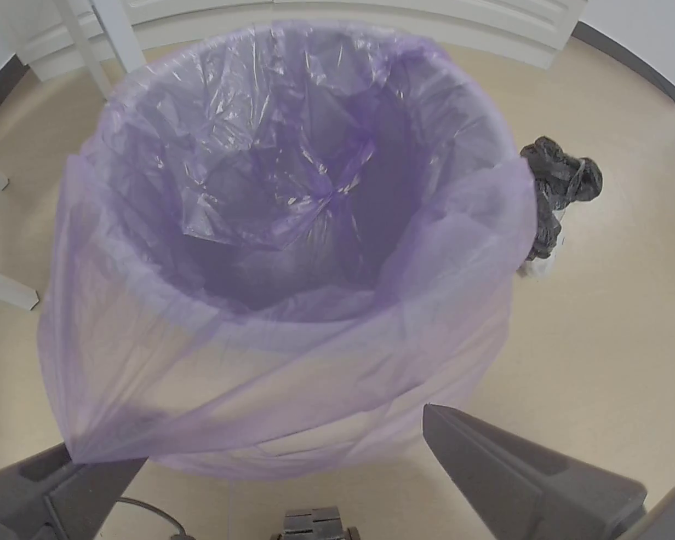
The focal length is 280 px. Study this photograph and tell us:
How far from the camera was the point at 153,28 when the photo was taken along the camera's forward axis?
489 millimetres

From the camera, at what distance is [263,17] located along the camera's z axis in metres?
0.542

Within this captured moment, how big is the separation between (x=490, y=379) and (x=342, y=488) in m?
0.218

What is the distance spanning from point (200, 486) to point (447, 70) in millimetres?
442

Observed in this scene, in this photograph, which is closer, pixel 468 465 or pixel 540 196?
pixel 468 465

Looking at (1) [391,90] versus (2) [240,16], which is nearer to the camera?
(1) [391,90]

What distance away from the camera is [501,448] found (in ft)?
0.200

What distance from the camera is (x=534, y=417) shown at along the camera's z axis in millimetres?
315

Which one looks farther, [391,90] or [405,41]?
[391,90]

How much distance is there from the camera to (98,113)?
44.7cm

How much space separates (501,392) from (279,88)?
405 millimetres

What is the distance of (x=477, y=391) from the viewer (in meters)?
0.322

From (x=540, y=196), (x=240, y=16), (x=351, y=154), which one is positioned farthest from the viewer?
(x=240, y=16)

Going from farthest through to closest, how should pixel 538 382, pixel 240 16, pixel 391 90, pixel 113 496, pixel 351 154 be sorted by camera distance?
pixel 240 16, pixel 538 382, pixel 351 154, pixel 391 90, pixel 113 496

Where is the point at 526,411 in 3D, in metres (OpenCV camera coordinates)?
(0.251, 0.178, 0.317)

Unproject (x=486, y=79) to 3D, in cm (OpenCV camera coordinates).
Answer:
(37.1, -44.5, 57.2)

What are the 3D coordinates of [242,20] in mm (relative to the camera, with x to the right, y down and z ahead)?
(-209, -625, 536)

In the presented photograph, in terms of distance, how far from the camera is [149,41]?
520 millimetres

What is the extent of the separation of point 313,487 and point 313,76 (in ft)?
1.272

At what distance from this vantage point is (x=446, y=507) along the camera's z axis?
0.257 metres

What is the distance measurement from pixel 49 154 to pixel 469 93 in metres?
0.749

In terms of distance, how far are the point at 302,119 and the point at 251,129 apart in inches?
1.71

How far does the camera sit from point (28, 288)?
27.5 centimetres
